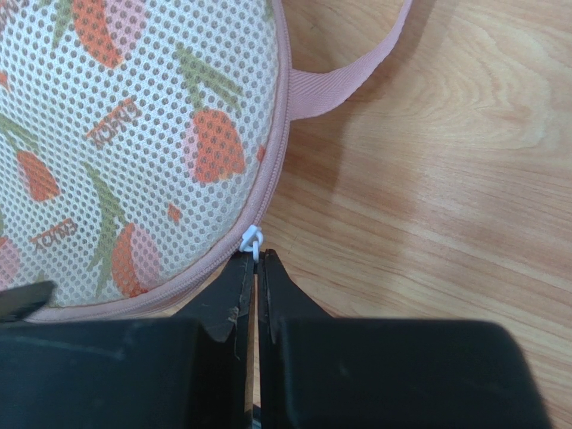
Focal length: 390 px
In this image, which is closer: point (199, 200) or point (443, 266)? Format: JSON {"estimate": "point (199, 200)"}
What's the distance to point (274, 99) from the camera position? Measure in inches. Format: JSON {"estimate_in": 4.7}
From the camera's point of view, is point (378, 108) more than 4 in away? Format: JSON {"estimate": true}
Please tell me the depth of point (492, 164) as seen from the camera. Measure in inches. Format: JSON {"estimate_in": 5.9}
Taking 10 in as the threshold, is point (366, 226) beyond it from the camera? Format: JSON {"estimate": false}
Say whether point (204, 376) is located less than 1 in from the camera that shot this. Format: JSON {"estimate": false}
